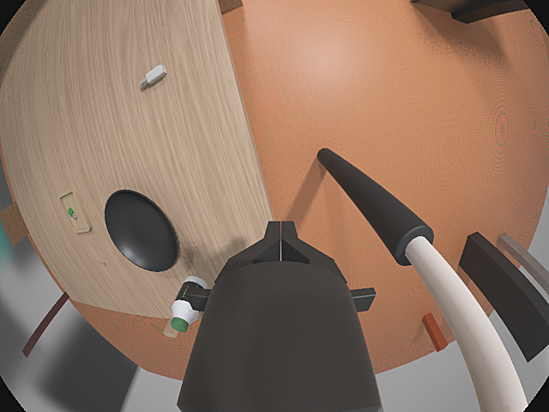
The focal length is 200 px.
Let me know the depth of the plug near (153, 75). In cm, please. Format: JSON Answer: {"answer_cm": 20.0}
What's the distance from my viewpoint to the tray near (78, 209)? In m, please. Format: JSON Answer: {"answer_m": 0.304}
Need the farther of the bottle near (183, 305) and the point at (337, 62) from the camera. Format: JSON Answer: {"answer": "point at (337, 62)"}
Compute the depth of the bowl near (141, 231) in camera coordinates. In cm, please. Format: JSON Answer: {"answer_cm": 31.4}
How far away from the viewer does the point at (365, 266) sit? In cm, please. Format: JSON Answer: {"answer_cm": 138.8}
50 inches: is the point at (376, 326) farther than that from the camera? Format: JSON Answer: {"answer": true}
